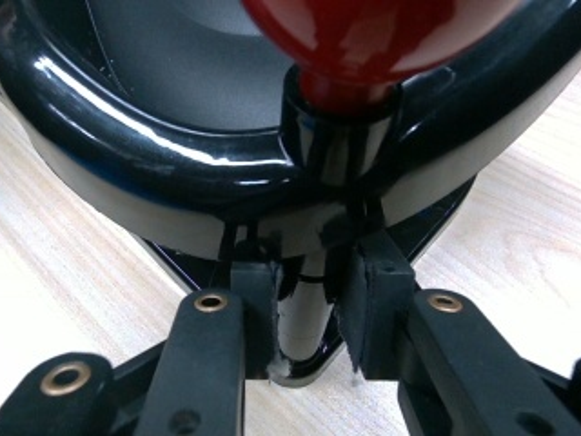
- more remote of the red knob at (x=358, y=35) and the spot at pixel (x=69, y=100): The spot at pixel (x=69, y=100)
- straight-line distance the red knob at (x=358, y=35) to the spot at pixel (x=31, y=104): 2.3 inches
- distance from camera to the spot at pixel (x=380, y=280): 2.9 inches
- closer: the spot at pixel (x=558, y=233) or the spot at pixel (x=31, y=104): The spot at pixel (x=31, y=104)
